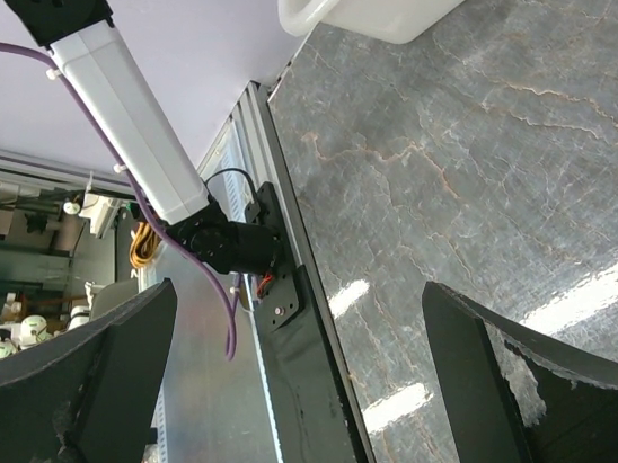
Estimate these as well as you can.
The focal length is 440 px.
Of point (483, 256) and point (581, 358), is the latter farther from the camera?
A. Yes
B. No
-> B.
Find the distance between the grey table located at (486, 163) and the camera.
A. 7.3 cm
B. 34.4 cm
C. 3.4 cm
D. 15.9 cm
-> B.
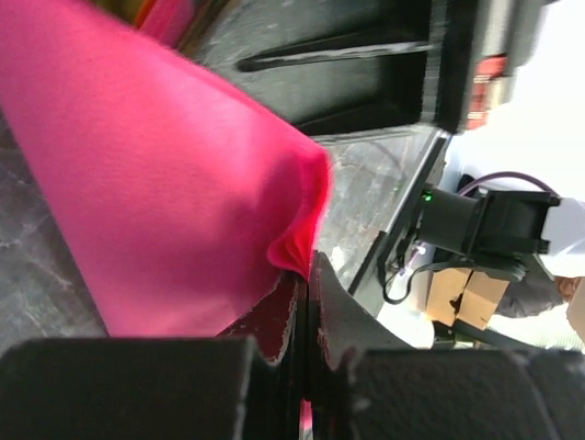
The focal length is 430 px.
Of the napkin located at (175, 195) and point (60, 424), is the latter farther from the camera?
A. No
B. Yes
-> A.
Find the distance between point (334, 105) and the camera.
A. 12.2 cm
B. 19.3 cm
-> A.
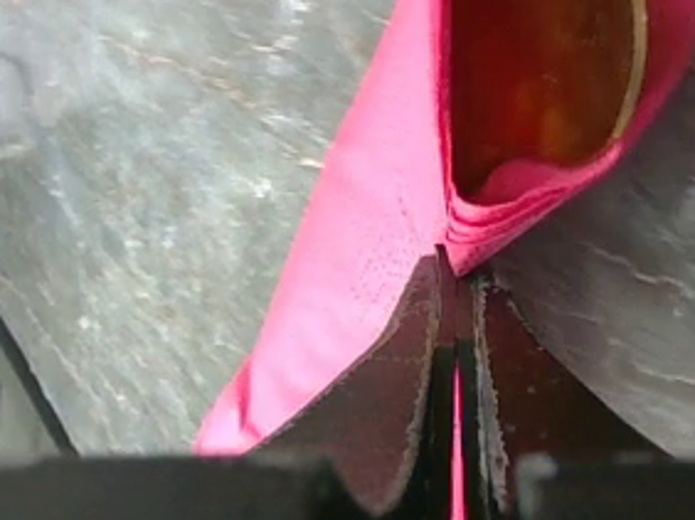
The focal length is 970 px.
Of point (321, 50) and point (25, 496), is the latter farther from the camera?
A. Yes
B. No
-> B.
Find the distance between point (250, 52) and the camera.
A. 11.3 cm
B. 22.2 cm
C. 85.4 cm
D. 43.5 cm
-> B.
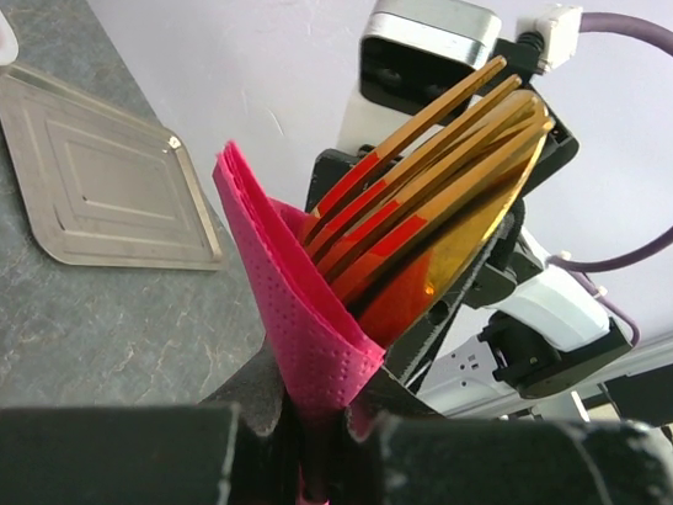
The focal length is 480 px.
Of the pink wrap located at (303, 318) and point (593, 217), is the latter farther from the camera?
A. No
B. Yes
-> B.
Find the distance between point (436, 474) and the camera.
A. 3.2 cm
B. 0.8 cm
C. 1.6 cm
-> A.
